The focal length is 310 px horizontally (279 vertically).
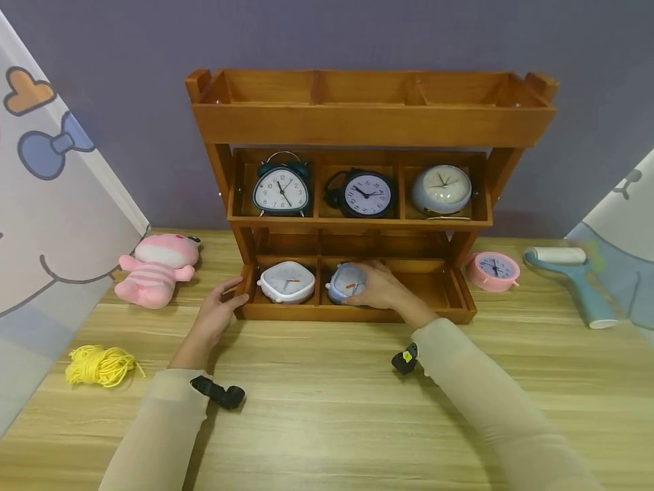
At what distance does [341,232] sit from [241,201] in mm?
297

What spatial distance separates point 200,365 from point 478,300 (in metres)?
0.507

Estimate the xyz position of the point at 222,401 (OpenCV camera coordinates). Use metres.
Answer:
(-0.146, 0.241, 0.426)

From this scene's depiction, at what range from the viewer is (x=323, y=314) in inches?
21.29

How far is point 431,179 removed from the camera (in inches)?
18.59

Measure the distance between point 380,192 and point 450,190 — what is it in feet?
0.341

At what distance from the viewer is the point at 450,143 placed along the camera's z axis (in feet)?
1.171

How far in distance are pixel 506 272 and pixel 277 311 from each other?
457mm

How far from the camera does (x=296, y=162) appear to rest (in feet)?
1.552

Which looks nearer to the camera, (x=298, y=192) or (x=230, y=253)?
(x=298, y=192)

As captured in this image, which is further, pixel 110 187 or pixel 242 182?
pixel 110 187

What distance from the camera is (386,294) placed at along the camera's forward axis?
1.553 ft

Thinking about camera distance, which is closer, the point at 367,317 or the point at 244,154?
the point at 244,154

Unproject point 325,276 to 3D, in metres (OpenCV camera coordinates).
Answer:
(-0.004, 0.071, 0.640)

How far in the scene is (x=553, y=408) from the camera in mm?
450

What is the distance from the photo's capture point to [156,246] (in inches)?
23.64

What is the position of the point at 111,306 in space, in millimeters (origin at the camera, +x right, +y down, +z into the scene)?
(-412, 130, 582)

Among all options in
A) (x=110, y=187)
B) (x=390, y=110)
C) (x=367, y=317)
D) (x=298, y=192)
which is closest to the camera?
(x=390, y=110)

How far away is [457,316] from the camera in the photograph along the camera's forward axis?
1.769ft

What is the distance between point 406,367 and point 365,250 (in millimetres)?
312

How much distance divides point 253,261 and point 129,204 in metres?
0.324

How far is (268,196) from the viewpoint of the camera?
46.8 centimetres

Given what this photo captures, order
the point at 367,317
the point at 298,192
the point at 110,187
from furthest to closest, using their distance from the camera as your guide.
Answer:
1. the point at 110,187
2. the point at 367,317
3. the point at 298,192
